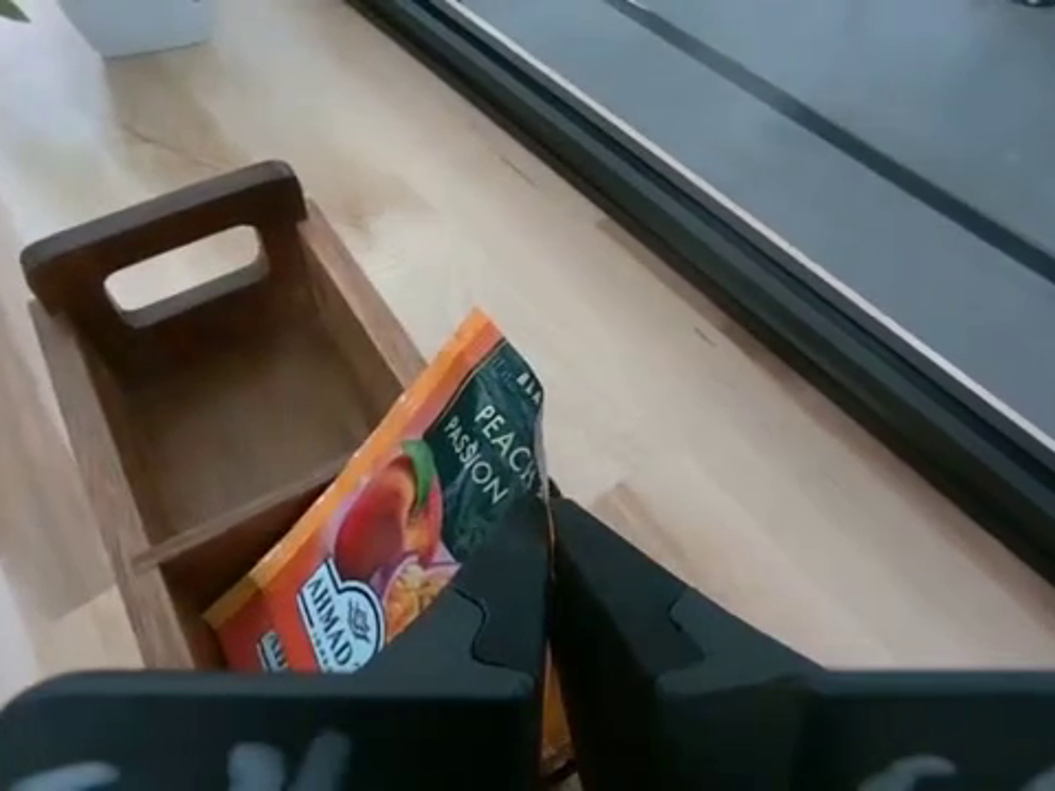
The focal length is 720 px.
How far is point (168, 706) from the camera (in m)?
0.036
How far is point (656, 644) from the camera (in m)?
0.063
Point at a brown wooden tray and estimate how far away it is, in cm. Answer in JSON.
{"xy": [225, 398], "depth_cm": 21.4}
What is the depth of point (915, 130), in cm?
168.6
